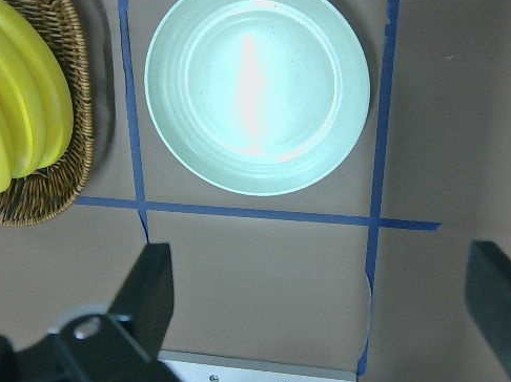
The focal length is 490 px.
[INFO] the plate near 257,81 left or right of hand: Left
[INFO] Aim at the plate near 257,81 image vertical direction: Up
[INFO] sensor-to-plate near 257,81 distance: 44 cm
